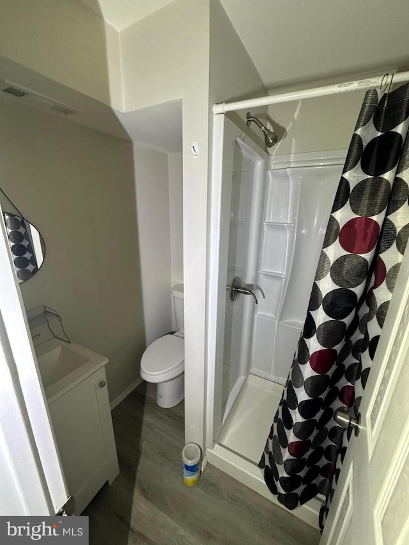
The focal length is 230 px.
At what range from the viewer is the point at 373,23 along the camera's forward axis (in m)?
0.93

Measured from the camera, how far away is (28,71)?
79cm

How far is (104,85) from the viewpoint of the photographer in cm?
101

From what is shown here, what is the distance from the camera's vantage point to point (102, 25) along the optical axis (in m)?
0.97

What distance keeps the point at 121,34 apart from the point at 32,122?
0.59 metres

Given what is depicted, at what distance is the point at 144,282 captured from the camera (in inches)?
77.2

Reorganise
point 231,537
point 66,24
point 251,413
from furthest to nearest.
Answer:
point 251,413 → point 231,537 → point 66,24

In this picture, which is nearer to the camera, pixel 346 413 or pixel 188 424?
pixel 346 413

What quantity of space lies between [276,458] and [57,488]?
1.02m

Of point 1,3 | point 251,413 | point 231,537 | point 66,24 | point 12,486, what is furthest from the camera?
point 251,413

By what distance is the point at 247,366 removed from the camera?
205 cm

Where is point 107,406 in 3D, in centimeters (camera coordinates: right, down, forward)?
(-53, 72, 123)

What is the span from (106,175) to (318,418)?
6.02 ft

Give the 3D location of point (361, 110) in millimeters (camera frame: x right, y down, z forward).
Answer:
(536, -552, 779)

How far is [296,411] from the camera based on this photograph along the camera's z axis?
3.31ft

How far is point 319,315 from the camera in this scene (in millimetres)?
900

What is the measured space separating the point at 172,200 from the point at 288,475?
2.01 m

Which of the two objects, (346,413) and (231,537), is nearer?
(346,413)

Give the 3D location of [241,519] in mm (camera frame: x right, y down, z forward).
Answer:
(193, 1302, 1201)

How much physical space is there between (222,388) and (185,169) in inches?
53.2

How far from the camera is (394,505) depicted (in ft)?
1.20

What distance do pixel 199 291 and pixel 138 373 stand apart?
1393 mm
